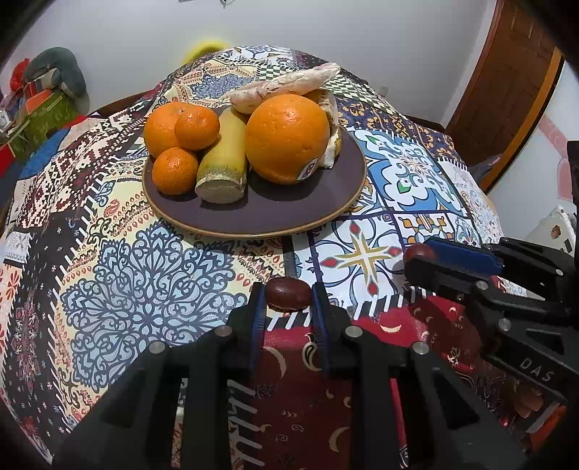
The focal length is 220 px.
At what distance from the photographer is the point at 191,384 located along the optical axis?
50 millimetres

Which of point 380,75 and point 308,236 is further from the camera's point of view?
point 380,75

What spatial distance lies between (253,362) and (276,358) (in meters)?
0.04

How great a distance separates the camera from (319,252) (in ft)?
0.47

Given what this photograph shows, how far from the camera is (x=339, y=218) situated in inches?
6.24

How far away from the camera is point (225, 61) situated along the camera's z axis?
0.37m

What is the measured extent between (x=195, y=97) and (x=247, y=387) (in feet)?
1.31

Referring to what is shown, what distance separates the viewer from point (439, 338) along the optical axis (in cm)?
10.6

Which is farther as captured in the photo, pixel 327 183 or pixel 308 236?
pixel 327 183

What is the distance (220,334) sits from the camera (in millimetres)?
75

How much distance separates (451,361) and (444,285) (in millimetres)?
60

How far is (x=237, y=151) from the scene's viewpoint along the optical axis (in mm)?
146

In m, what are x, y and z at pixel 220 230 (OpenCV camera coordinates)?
(-0.041, -0.002, 0.128)

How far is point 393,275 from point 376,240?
28 millimetres

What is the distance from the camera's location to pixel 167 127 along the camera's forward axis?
139 mm

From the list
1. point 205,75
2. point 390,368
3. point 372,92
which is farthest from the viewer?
point 372,92

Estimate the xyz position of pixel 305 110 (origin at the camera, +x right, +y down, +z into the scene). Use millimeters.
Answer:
(10, -80, 130)
